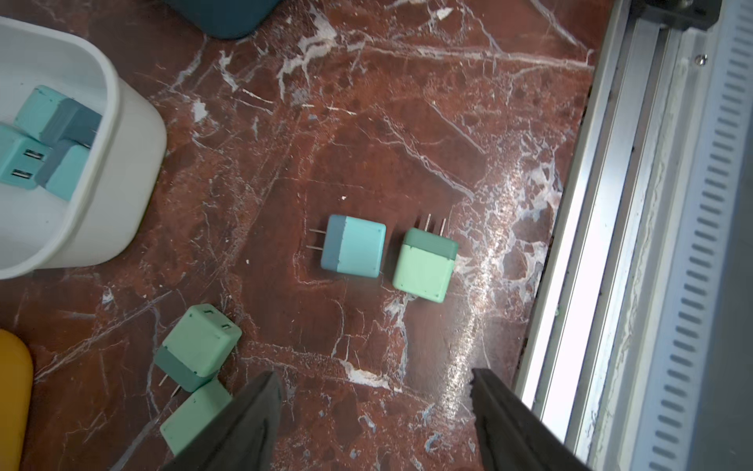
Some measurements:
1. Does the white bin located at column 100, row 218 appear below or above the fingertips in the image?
above
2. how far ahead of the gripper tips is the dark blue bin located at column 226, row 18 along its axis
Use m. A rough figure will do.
0.22
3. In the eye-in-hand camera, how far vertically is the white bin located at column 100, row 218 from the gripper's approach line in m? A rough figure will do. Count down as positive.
-0.01
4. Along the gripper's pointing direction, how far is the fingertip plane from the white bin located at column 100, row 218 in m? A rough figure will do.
0.11
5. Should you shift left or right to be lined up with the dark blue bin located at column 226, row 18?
left
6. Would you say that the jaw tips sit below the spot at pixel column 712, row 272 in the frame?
yes
